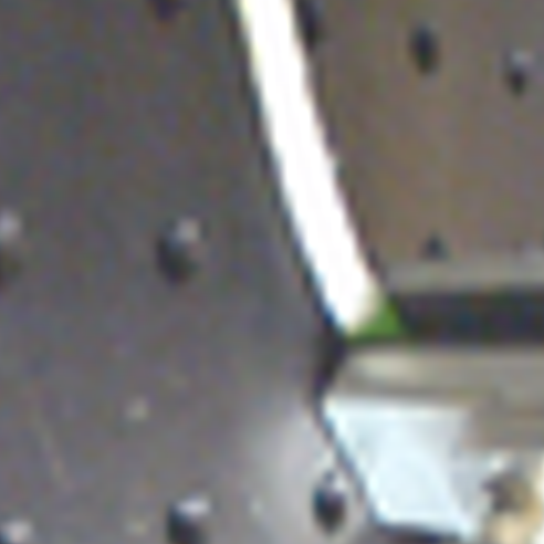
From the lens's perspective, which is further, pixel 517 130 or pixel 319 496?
pixel 517 130

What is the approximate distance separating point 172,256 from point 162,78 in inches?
0.69

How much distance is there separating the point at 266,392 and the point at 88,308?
30 mm

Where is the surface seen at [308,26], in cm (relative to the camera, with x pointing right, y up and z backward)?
(0.6, 2.8, -16.4)

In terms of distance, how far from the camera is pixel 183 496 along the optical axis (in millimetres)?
139

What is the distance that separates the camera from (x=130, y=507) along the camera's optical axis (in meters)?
0.13

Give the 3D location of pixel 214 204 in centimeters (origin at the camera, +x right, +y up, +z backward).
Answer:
(-0.8, 0.7, -14.6)

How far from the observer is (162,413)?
13.8 centimetres

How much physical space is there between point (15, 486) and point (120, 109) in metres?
0.04

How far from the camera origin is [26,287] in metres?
0.13

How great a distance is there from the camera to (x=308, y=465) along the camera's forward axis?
0.15 m

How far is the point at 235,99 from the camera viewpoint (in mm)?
150

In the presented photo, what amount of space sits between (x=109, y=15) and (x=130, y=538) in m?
0.05

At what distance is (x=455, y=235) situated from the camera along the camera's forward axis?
18.1cm

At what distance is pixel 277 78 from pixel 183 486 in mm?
45

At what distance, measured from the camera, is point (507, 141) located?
0.19m

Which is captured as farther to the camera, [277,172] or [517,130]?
[517,130]

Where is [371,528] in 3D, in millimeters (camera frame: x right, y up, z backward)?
(15, -29, -162)

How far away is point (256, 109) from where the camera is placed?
153 millimetres

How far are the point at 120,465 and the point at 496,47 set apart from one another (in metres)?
0.10
